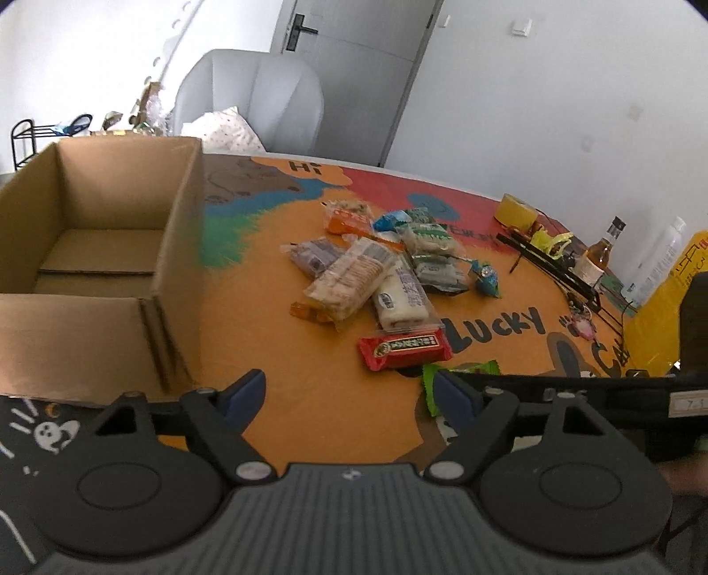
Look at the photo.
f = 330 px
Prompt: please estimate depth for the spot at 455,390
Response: Close to 4.7 in.

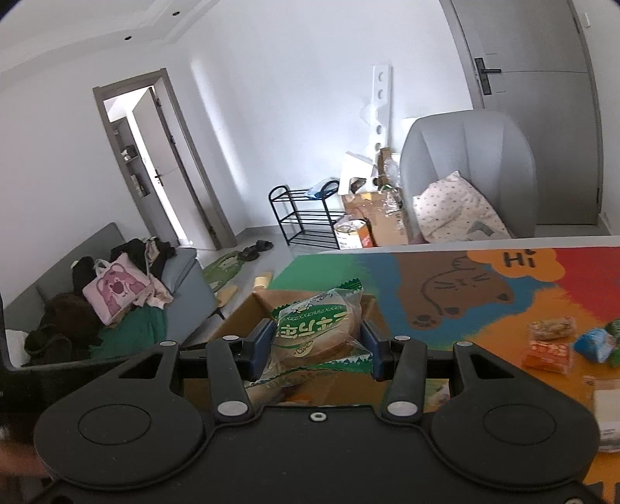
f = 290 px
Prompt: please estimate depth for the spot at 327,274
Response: Close to 20.4 in.

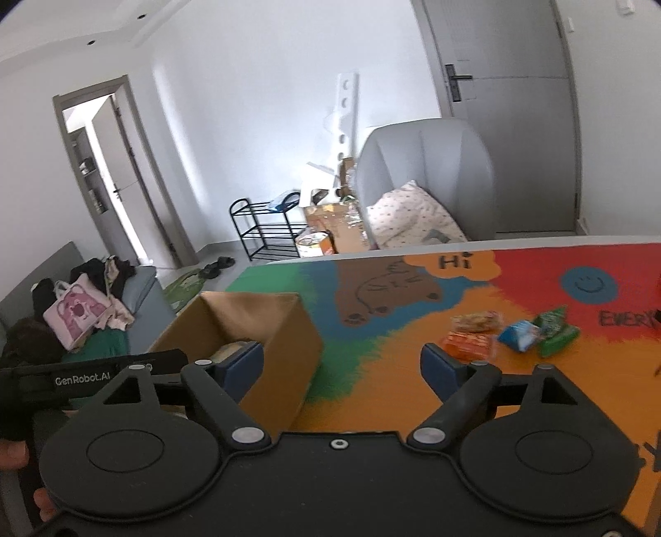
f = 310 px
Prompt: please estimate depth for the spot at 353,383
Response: Close to 12.8 in.

